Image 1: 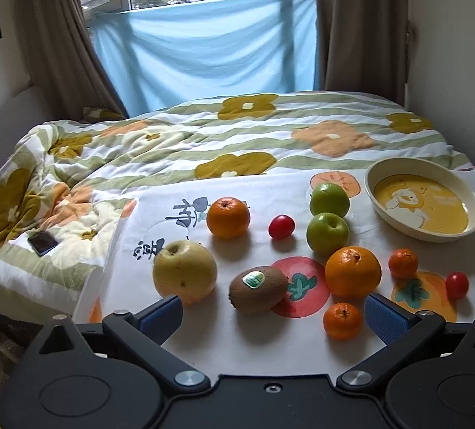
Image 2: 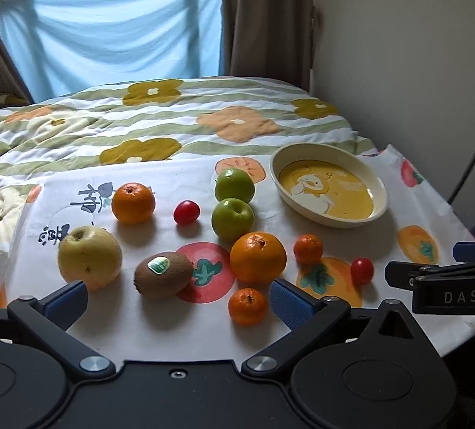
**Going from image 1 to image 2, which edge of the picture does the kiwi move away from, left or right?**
right

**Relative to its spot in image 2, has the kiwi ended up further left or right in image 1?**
right

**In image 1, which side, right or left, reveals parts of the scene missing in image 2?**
left

